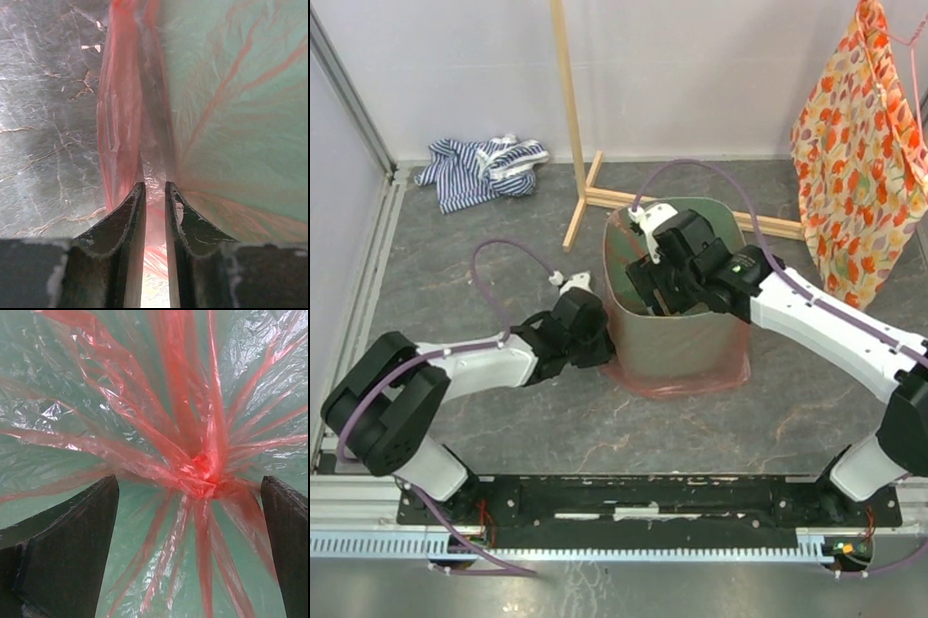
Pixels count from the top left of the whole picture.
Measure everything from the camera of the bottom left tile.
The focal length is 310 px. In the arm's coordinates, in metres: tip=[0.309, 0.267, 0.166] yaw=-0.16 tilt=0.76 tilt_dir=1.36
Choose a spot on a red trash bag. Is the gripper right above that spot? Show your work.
Red trash bag: pixel (205, 464)
Where the gripper would land: (188, 480)
Gap right in the image ≈ 0.009 m
Gap up in the image ≈ 0.008 m
Image right, in the arm's axes = (cos(yaw), sin(yaw)) = (cos(-0.16), sin(-0.16)) = (0.987, -0.159)
Image up, in the arm's axes = (-sin(yaw), cos(yaw)) = (0.159, 0.987)
Move = gap right × image right + gap up × image up = 0.009 × (0.987, -0.159) + 0.008 × (0.159, 0.987) = (0.010, 0.006) m
Goal = tip + move = (0.309, 0.267) + (0.010, 0.006) = (0.319, 0.273) m
Length of the move = √(0.010² + 0.006²) = 0.012 m
Lined up (within 0.02 m)? 0.012 < 0.02, so yes
